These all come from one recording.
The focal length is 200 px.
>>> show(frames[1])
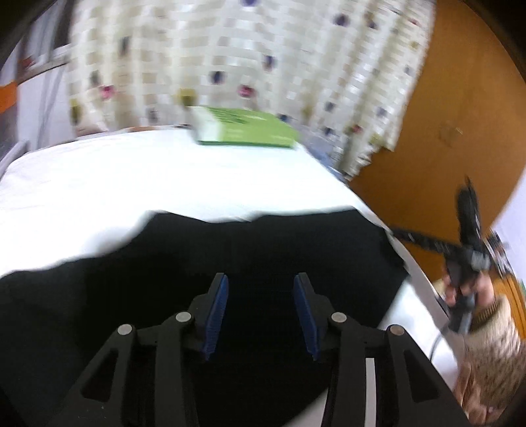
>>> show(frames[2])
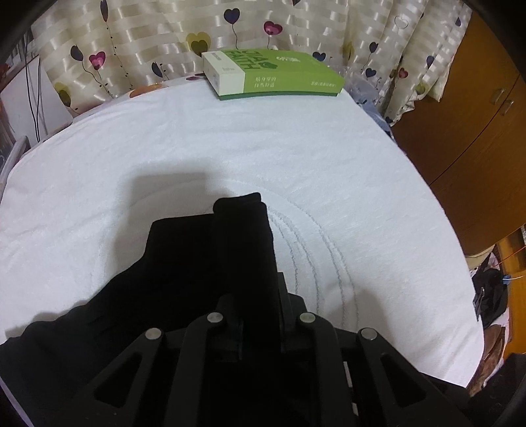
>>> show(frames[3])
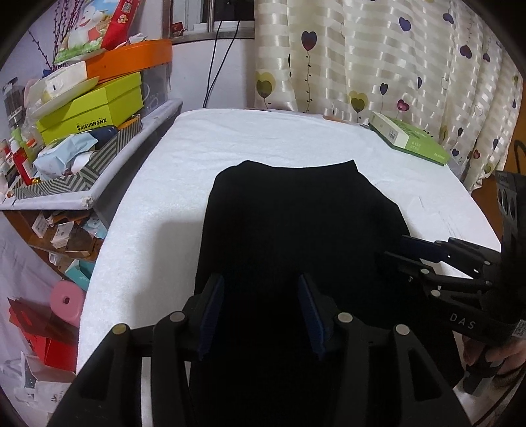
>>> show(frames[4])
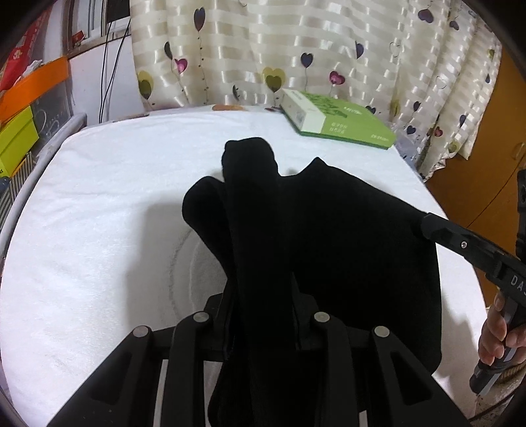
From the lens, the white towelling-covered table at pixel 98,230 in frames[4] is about 161 mm away.
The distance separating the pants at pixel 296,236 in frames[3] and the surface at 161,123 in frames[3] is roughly 463 mm.
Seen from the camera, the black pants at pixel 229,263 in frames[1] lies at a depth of 194 mm.
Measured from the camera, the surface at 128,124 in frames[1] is 403 mm away.
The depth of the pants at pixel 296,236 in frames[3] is 160 mm.
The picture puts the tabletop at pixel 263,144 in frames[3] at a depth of 293 mm.
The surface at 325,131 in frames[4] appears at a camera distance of 316 mm.
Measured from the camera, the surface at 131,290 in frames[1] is 139 mm away.
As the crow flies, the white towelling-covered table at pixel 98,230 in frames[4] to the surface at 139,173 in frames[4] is 90 mm.
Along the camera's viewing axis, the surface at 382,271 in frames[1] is 248 mm out.
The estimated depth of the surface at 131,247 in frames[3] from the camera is 161 mm.
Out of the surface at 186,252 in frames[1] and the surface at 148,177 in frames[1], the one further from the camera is the surface at 148,177 in frames[1].
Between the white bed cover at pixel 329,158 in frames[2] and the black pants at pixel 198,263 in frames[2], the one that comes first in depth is the black pants.
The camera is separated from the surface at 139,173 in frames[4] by 214 mm.
